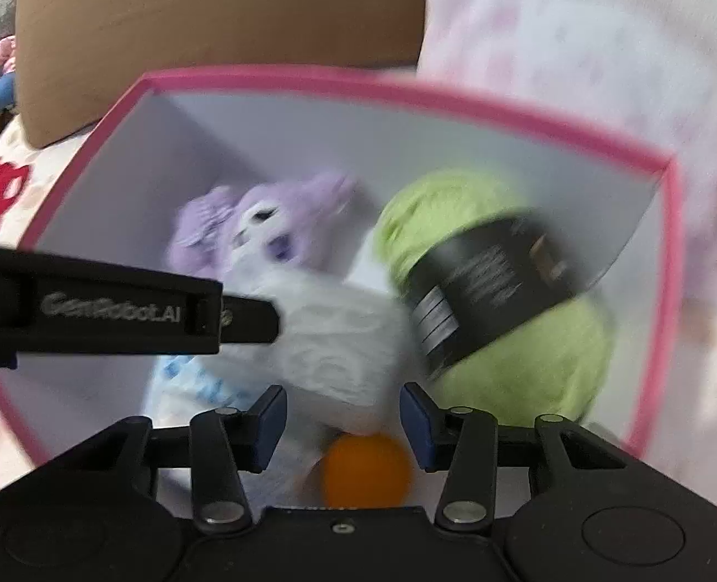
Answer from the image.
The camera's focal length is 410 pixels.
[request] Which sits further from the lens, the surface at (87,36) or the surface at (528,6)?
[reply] the surface at (87,36)
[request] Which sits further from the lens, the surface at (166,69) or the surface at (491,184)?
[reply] the surface at (166,69)
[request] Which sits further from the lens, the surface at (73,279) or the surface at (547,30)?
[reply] the surface at (547,30)
